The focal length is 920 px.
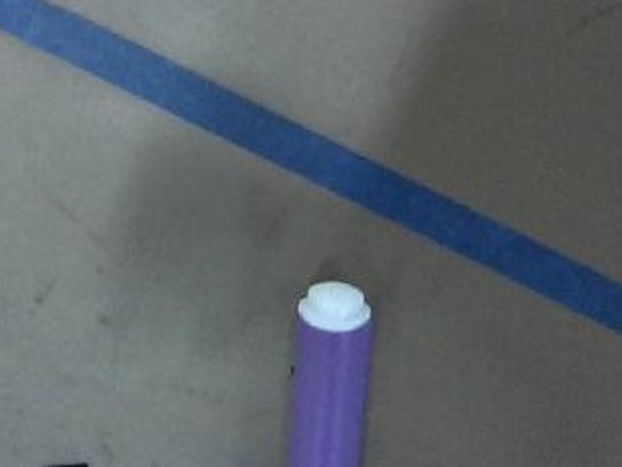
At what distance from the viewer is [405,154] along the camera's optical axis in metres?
0.194

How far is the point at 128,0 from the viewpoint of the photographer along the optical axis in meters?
0.185

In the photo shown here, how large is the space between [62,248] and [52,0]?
5.4 cm

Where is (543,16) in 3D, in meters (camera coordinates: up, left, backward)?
(0.043, -0.047, -0.183)

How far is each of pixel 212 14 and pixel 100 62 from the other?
0.084 feet

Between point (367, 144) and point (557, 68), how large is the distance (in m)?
0.041

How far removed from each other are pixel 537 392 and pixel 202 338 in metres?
0.075

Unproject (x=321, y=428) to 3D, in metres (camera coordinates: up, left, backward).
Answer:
(-0.041, -0.002, -0.203)

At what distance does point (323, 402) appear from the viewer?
0.657ft

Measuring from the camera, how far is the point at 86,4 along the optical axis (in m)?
0.186

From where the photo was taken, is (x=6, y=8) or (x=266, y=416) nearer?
(x=6, y=8)

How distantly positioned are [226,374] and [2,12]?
92mm

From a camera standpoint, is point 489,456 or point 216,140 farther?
point 489,456

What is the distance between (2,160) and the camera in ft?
0.646

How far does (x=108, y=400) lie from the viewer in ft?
0.703

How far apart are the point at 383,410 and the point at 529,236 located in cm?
5.1

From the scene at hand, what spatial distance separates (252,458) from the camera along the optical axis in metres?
0.218

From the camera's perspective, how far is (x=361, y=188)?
0.196 meters

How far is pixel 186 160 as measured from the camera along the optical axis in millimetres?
196

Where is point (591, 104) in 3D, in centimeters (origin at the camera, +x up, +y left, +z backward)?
(2.6, -5.7, -18.9)
